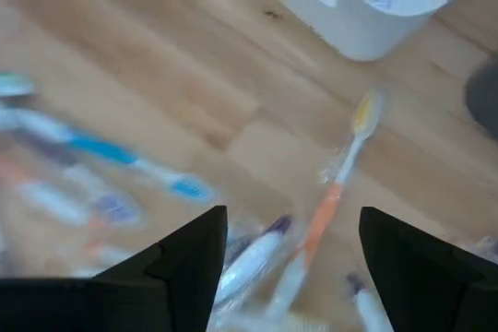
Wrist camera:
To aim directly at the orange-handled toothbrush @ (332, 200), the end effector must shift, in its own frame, down.
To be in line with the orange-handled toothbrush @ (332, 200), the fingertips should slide 3 cm right.
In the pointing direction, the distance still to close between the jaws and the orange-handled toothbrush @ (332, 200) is 9 cm.
